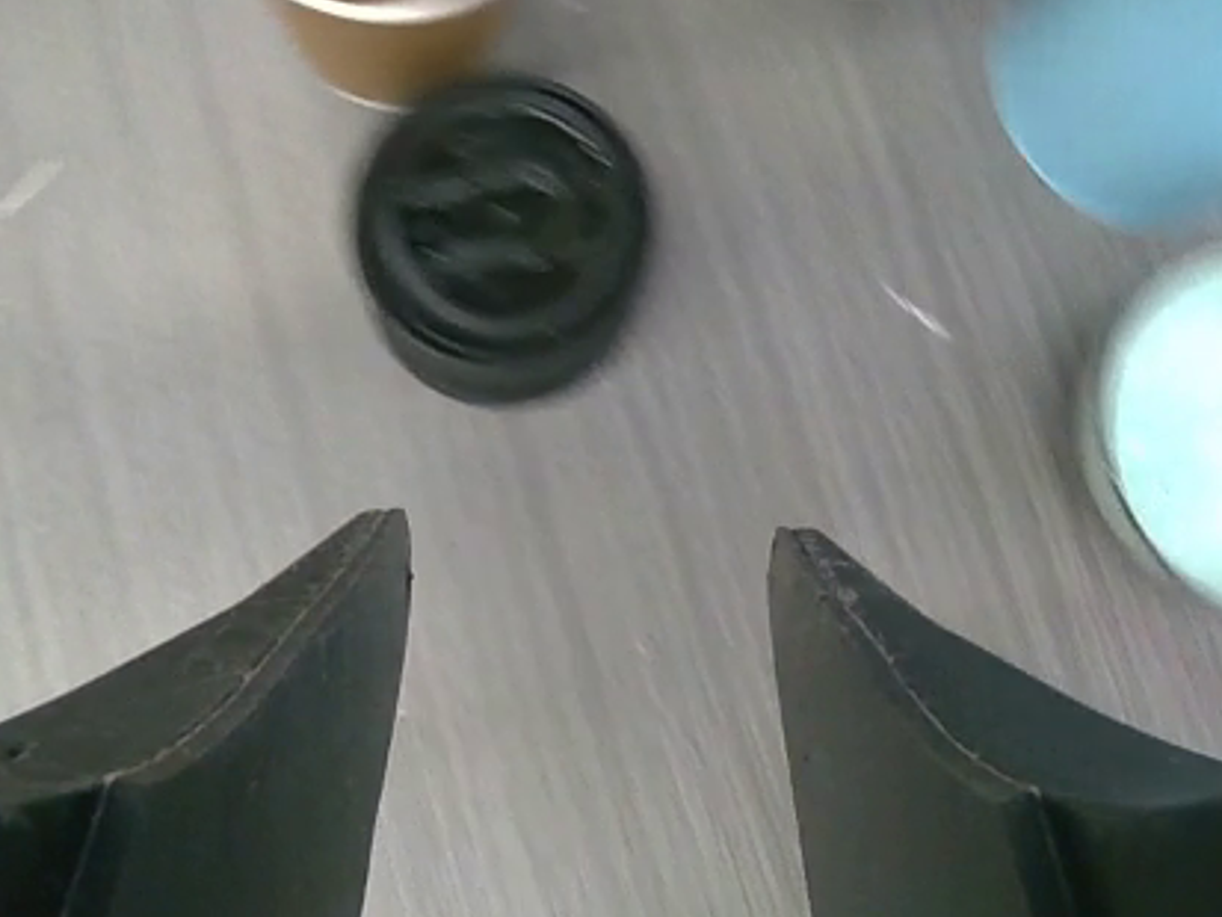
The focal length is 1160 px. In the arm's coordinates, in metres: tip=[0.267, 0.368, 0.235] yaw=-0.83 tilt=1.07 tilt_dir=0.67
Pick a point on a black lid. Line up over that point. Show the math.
Black lid: at (504, 223)
Going straight down, the gripper lands at: (497, 603)
Error right in the image ≈ -0.003 m
Error up in the image ≈ 0.103 m
Image right, in the arm's axes = (cos(yaw), sin(yaw)) = (cos(-0.83), sin(-0.83)) = (0.675, -0.738)
Image up, in the arm's axes = (-sin(yaw), cos(yaw)) = (0.738, 0.675)
Move = error right × image right + error up × image up = -0.003 × (0.675, -0.738) + 0.103 × (0.738, 0.675) = (0.074, 0.072) m
New position = tip + move = (0.267, 0.368) + (0.074, 0.072) = (0.341, 0.440) m
Length of the move = √(0.074² + 0.072²) = 0.103 m
Lined up before the move (within 0.02 m)? 0.103 ≥ 0.02, so no
